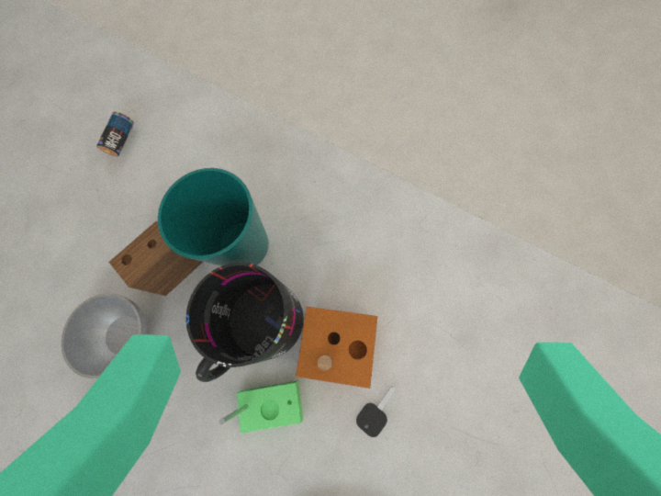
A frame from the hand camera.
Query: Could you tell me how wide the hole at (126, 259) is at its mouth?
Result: 1 centimeter
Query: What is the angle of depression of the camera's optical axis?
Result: 74 deg
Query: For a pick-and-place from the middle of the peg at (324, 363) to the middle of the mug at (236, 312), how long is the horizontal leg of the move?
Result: 8 centimeters
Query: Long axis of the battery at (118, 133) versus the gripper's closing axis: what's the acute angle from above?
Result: 76 deg
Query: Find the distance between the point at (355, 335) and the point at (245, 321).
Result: 13 centimeters
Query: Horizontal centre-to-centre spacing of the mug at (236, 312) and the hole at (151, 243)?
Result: 12 centimeters
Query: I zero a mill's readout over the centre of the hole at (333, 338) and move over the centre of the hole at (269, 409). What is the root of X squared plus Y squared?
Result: 10 centimeters
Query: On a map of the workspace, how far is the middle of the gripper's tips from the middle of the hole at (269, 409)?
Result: 11 centimeters
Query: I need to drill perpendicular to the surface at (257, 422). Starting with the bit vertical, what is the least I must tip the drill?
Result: 0 deg
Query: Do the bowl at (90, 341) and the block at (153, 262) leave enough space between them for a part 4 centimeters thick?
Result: No
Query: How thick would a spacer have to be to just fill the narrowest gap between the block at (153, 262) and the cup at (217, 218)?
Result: 1 centimeter
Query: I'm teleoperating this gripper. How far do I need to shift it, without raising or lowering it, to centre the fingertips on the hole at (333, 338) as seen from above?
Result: 2 centimeters
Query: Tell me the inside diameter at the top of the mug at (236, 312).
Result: 8 centimeters
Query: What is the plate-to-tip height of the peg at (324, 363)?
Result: 2 centimeters
